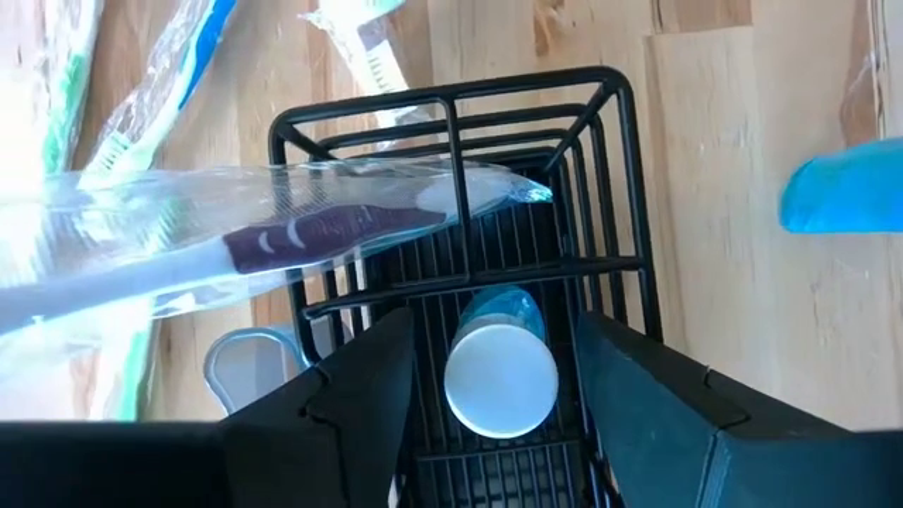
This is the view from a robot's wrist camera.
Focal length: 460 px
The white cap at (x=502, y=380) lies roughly 3.2 centimeters from the fingertips.
